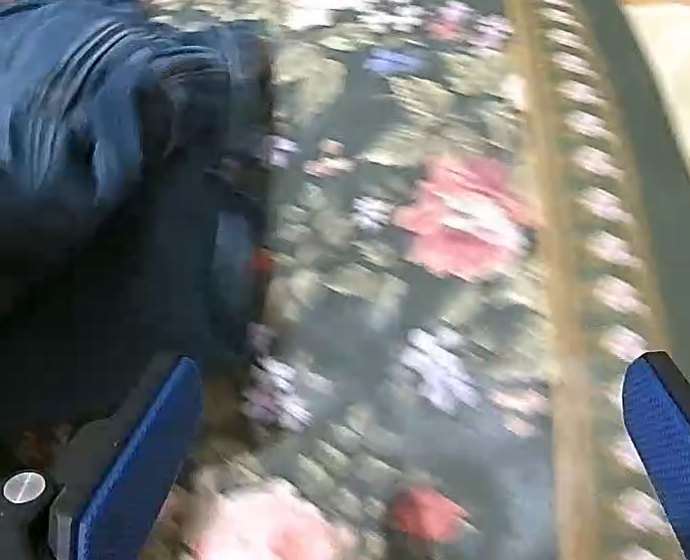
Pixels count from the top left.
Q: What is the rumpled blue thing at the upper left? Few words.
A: some crumpled blue fabric
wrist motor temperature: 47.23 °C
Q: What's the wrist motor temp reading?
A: The wrist motor temperature reads 47.23 °C.
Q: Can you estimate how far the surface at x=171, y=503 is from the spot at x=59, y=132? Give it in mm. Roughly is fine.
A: About 133 millimetres
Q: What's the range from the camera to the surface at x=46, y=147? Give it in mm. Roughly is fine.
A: About 185 millimetres
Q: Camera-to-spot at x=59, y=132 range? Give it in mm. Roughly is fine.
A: About 189 millimetres
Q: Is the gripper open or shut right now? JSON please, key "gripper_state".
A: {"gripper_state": "open"}
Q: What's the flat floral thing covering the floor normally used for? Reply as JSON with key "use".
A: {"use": "covering and decorating a floor"}
